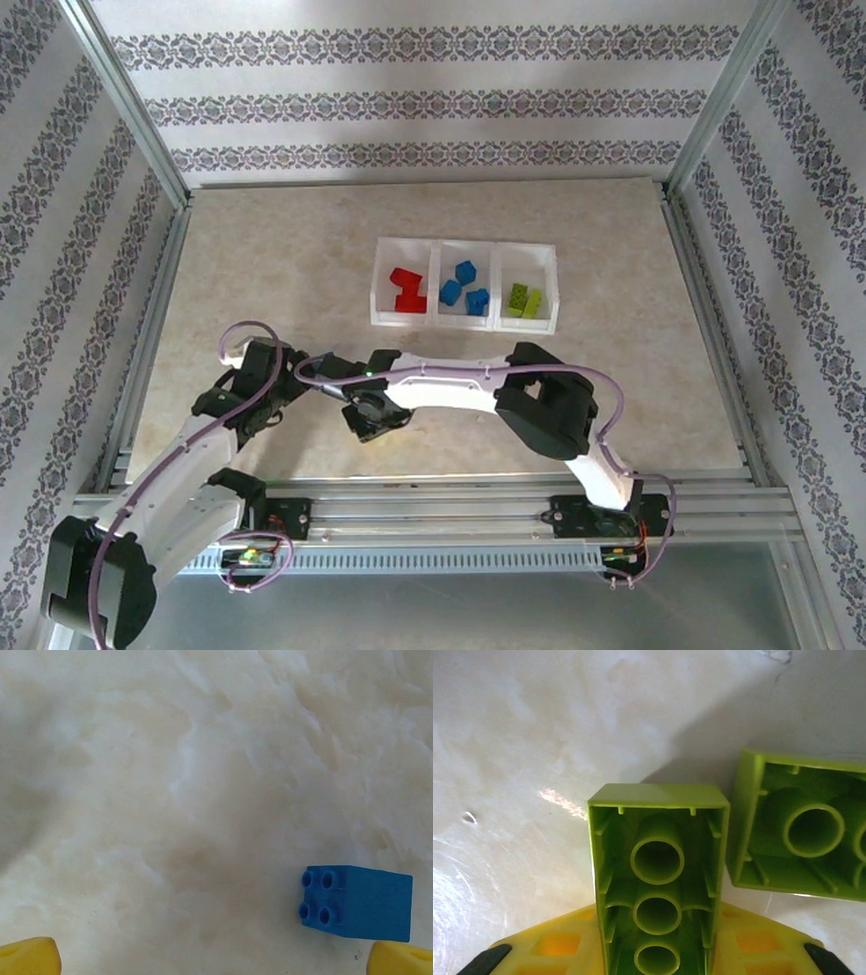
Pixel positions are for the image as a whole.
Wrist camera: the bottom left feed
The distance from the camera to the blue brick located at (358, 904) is 0.137 metres.
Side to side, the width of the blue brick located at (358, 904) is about 0.031 metres.
